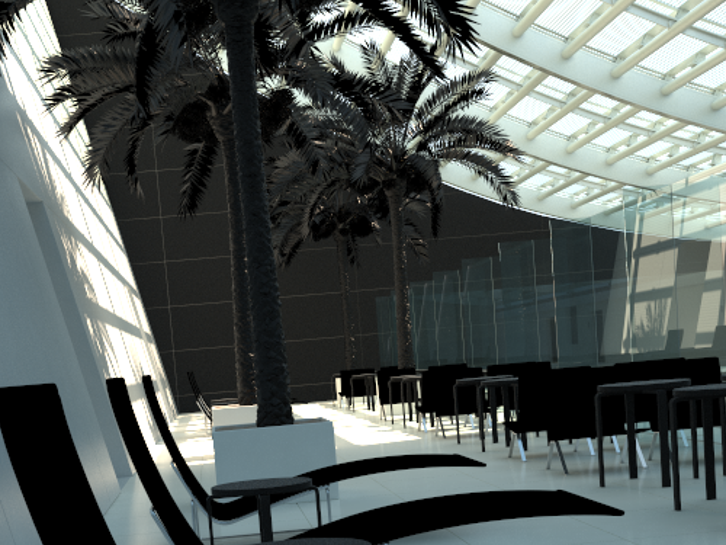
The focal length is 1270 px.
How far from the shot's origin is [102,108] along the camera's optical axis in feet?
116

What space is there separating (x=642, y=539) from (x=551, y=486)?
303 cm

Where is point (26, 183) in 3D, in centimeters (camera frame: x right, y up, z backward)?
(-351, 92, -1338)

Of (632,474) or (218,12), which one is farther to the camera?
(218,12)

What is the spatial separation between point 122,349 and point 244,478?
33.5 ft

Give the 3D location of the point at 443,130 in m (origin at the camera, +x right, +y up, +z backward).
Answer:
(1.48, 2.60, -24.85)

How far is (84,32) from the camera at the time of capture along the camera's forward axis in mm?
35523

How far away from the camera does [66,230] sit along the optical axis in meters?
16.5

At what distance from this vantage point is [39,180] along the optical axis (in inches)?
594

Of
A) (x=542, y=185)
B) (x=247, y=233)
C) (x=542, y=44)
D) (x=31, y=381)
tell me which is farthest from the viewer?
(x=542, y=185)

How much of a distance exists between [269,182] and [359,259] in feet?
36.5

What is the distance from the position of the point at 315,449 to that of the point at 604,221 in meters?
6.85

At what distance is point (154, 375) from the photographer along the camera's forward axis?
92.2ft

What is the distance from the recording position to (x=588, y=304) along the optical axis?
650 inches

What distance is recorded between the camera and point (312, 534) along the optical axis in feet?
18.8

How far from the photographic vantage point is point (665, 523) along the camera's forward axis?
7618 mm

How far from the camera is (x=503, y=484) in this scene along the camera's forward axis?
10.5 metres

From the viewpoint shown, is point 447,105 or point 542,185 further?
point 542,185

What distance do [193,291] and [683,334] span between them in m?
23.2

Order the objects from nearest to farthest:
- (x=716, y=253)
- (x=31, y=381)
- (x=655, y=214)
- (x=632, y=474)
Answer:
1. (x=31, y=381)
2. (x=632, y=474)
3. (x=716, y=253)
4. (x=655, y=214)

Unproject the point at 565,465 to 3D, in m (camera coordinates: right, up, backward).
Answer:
(1.74, -1.66, -10.93)

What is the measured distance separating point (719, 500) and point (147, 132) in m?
28.8

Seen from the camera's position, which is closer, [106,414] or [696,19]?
[106,414]
